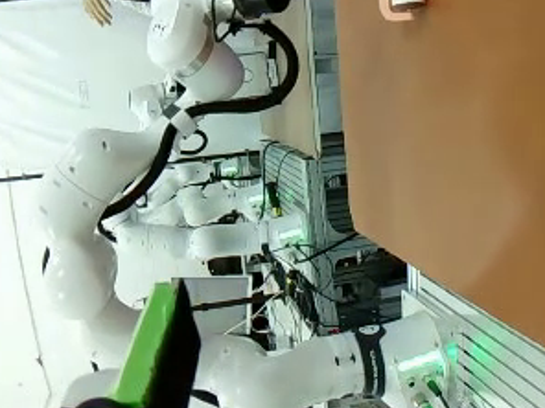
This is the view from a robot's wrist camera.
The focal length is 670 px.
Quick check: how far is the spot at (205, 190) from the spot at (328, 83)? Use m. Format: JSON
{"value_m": 1.00}
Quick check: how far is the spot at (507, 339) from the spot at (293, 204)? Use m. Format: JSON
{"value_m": 1.51}
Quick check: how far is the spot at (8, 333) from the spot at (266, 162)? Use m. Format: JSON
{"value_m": 1.54}
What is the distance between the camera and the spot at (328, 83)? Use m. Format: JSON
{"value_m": 2.02}
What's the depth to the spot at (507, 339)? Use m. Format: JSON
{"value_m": 0.92}
